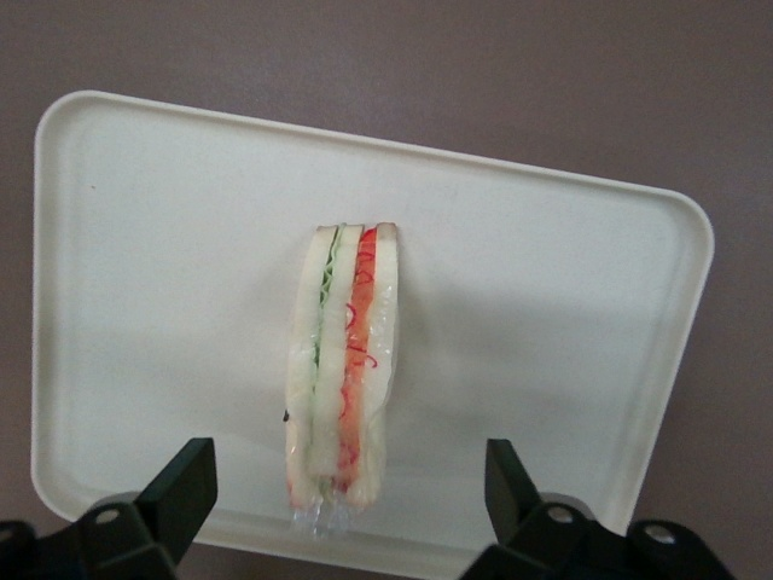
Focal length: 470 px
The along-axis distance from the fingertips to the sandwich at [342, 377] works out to 5.6 cm.
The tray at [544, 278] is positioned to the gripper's right.
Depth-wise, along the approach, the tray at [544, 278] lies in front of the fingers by 11.2 cm.
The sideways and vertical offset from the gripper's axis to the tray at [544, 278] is 10.1 cm right and 4.5 cm up.
